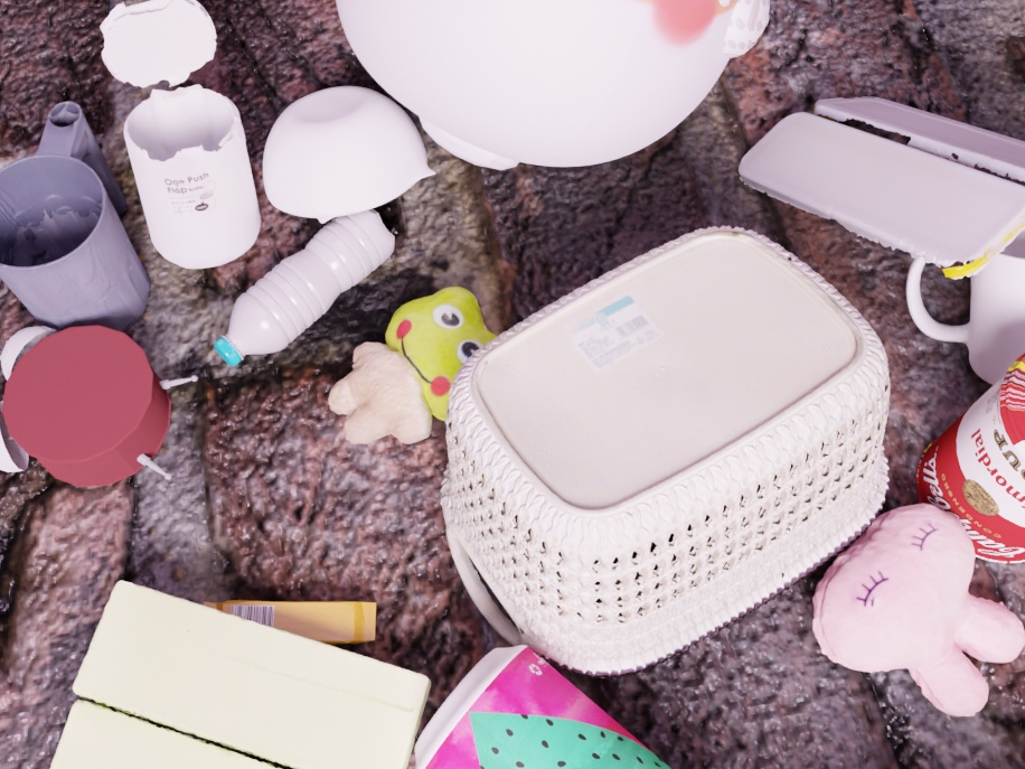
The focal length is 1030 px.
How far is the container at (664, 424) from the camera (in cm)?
56.0
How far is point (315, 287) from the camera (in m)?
0.649
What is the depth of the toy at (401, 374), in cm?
64.1
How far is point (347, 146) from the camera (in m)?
0.665
